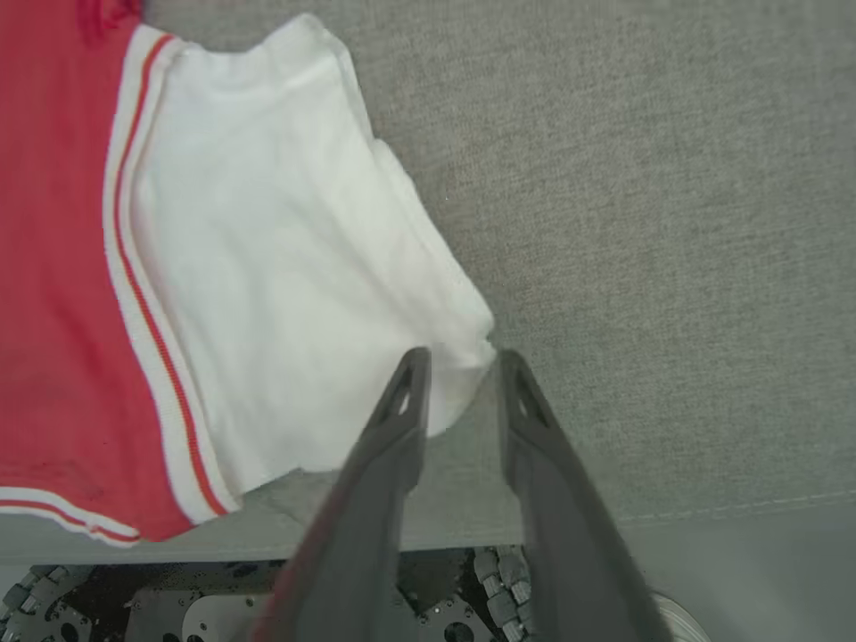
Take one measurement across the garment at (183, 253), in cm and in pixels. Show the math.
Real span ≈ 16.3 cm
Edge pixels: (183, 42), (183, 530)
Apparent span = 530 - 42 = 488 px
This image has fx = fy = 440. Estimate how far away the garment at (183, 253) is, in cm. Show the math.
Depth = focal length * real span / apparent span = 440 * 16.3 / 488 = 14.7 cm
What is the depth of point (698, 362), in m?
0.139
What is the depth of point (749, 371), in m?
0.137
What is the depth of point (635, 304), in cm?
13.6
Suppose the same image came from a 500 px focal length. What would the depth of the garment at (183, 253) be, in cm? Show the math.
Depth = focal length * real span / apparent span = 500 * 16.3 / 488 = 16.7 cm
